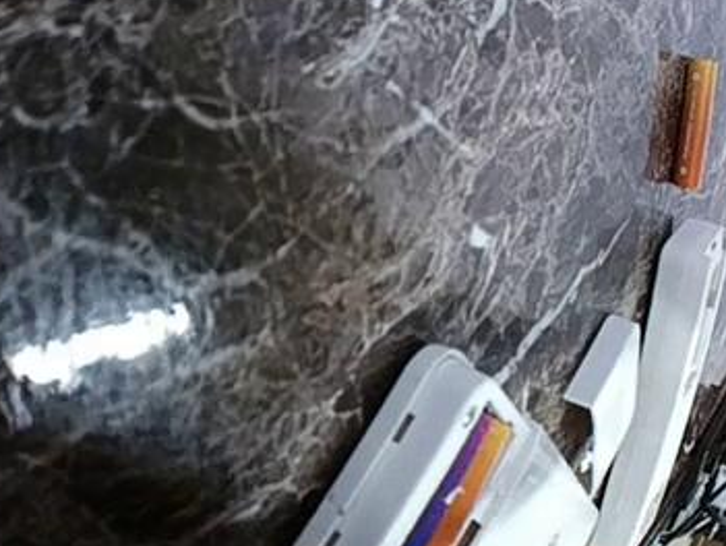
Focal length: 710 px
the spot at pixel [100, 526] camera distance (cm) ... 7.9
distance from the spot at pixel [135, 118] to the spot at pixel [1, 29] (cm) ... 1.7
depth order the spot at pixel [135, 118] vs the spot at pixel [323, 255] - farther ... spot at pixel [323, 255]
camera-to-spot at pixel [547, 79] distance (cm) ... 13.3
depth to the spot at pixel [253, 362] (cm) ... 9.1
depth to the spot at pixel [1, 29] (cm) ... 5.3
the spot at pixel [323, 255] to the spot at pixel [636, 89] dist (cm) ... 12.1
